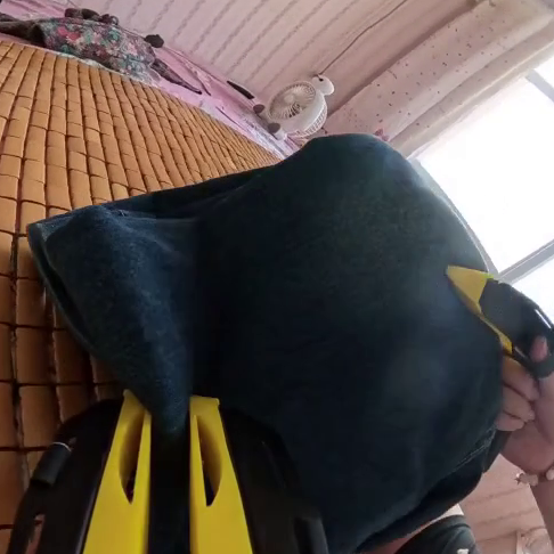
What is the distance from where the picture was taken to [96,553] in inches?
1.62

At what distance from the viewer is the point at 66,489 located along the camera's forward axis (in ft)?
0.176

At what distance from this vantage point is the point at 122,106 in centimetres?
51.9

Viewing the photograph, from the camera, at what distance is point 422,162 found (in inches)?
82.96

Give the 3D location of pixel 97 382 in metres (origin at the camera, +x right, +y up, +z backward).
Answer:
(-0.116, -0.064, -0.178)

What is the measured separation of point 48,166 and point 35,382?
0.245m

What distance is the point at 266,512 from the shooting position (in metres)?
0.064

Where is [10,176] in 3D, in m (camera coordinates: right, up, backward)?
(-0.230, 0.117, -0.233)

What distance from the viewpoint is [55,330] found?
17.8 centimetres

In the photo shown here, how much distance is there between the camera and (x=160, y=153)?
479 millimetres

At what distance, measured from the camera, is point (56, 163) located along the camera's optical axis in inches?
11.52

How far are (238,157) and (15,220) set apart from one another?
583mm

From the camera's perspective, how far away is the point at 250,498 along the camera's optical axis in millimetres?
67

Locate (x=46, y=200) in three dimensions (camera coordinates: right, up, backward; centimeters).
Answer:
(-19.9, 8.7, -24.8)
